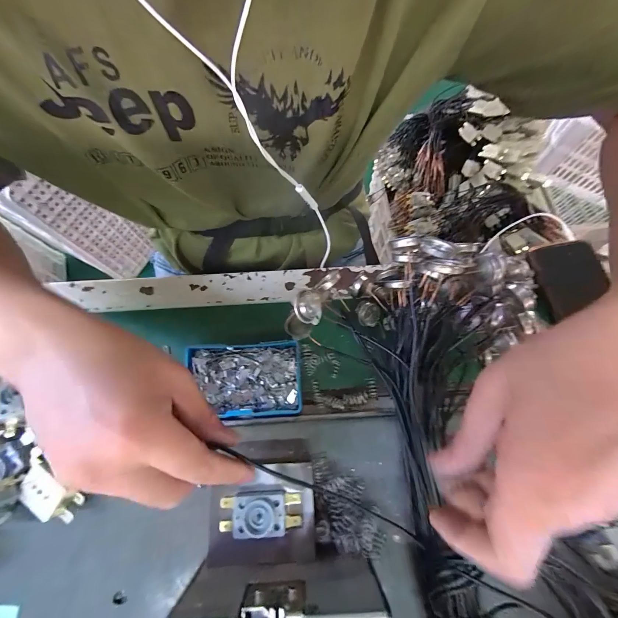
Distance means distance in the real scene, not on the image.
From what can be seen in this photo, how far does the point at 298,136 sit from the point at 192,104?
0.08 meters

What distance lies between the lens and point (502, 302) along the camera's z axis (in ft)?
0.77

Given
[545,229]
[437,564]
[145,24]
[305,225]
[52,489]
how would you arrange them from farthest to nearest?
[545,229] → [305,225] → [52,489] → [437,564] → [145,24]

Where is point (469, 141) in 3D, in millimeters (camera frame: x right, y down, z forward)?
(371, -388, 674)

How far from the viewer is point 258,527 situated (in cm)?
21.1

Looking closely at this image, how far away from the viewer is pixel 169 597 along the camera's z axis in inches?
8.94

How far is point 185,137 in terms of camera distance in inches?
8.71

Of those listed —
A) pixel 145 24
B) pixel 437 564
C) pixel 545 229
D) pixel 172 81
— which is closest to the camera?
pixel 145 24

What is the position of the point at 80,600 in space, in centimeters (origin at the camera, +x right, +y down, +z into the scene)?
(-17.9, 22.7, 22.7)

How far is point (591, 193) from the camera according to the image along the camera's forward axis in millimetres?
792

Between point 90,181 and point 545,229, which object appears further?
point 545,229

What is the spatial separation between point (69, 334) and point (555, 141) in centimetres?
108.6

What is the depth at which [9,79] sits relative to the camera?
18.0 centimetres

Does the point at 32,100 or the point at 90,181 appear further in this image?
the point at 90,181

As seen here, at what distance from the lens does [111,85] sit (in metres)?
0.18

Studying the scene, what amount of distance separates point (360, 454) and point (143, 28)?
13.14 inches

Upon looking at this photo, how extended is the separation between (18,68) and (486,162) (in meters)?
0.76

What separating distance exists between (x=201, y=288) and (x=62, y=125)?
0.18 m

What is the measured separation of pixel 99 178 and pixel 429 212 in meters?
0.64

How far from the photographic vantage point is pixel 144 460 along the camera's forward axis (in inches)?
5.59

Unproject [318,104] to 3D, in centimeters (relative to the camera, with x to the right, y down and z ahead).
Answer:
(0.6, -13.8, 19.5)

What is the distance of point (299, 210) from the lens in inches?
12.02

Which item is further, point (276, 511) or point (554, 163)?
point (554, 163)
